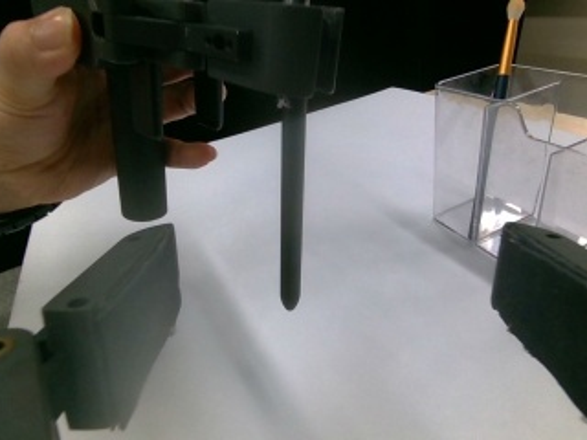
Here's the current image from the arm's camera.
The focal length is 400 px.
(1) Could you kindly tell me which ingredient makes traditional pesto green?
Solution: Fresh basil
(2) depth check: the surface at x=501, y=303 vs the surface at x=290, y=343, which is farther
Solution: The surface at x=290, y=343.
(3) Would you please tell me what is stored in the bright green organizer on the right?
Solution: The organizer is actually clear and transparent rather than bright green, and it holds a brush.
(4) How far apart are the brush at x=507, y=52 and the surface at x=547, y=211 in real space, point to point? (Unit: meters)
Solution: 0.12 m.
(5) Check whether the distance from the camera to the surface at x=547, y=211 is below 0.3 m. Answer yes or no.
Solution: Yes.
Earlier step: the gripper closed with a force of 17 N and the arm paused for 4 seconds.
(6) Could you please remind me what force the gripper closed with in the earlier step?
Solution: The gripper closed with a force of 17 N.
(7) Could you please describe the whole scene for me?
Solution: A hand on the left holds a dark device with a thick cylindrical part and a thin rod pointing down over a white table. A clear organizer with a brush standing in it is on the right. Two dark gripper fingers reach in from the lower left and lower right.
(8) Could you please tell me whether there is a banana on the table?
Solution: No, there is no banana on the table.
(9) How far does the brush at x=507, y=52 lie from the point of view of this shot? (Unit: meters)
Solution: 0.25 m.
